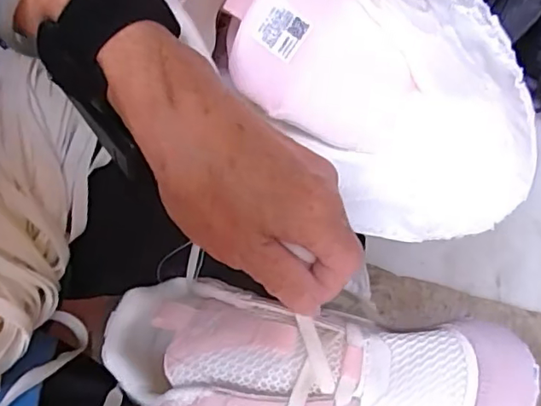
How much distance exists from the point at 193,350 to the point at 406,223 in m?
0.129

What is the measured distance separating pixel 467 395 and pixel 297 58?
0.194 metres

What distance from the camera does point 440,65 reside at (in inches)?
11.33

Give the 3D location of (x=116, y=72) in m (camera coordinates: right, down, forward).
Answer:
(-0.058, -0.050, 0.213)

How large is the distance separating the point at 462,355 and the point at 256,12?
20.6 cm

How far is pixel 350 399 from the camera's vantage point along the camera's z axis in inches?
10.20

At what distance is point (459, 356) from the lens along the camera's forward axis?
0.836 feet

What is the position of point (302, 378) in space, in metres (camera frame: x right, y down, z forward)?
(0.016, 0.084, 0.264)

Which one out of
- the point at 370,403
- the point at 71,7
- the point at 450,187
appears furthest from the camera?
the point at 450,187

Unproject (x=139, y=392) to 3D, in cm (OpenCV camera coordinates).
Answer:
(-7.5, 10.9, 32.0)

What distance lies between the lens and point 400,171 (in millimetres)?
299

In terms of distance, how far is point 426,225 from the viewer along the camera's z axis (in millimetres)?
284

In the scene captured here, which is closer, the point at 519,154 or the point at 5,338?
the point at 519,154

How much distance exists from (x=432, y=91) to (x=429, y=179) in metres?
0.049

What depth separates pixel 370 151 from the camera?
1.002 ft

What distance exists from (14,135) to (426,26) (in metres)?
0.228

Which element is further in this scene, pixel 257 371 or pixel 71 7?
pixel 257 371

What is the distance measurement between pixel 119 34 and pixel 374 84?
0.147 m

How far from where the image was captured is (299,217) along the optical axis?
0.756ft

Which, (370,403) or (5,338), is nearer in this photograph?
(370,403)

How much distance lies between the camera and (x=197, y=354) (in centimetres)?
28.2

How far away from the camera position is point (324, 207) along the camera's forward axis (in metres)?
0.235

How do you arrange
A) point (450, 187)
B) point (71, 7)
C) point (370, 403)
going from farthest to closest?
point (450, 187), point (370, 403), point (71, 7)
